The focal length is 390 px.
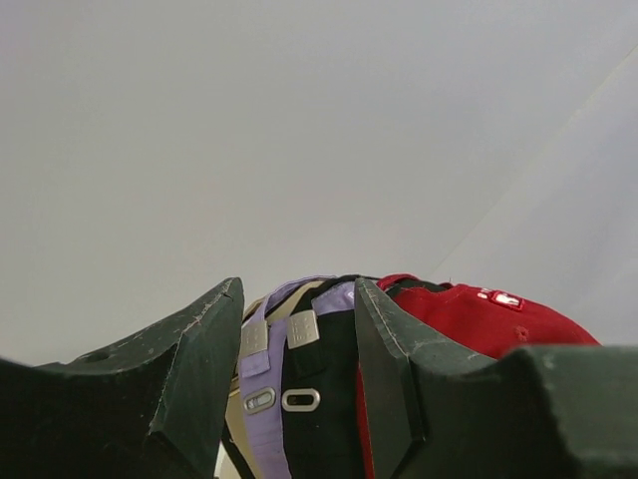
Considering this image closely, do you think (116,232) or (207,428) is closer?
(207,428)

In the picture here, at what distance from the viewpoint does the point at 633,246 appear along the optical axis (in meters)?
0.636

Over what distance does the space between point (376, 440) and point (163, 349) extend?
0.057 meters

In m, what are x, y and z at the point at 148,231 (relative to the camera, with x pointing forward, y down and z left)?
(0.451, -0.014, 0.189)

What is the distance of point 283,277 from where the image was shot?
2.156ft

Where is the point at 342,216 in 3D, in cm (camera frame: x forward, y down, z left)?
(60.9, -4.2, -4.8)

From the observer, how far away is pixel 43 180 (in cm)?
34.7

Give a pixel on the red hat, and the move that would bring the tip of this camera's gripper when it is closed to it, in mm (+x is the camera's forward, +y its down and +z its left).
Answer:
(478, 319), offset (55, 23, -93)

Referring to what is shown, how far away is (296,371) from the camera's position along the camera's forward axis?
0.698 ft

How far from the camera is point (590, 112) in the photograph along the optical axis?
68.0 cm

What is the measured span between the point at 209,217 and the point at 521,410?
1.548 feet

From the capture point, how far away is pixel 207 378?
101 mm

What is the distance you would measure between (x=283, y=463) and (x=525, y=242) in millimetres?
718

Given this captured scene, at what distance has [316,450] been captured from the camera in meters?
0.196

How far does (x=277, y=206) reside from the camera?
526 mm

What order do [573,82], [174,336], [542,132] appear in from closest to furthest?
1. [174,336]
2. [573,82]
3. [542,132]

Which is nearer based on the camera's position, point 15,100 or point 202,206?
point 15,100

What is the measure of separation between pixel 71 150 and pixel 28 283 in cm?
17.3
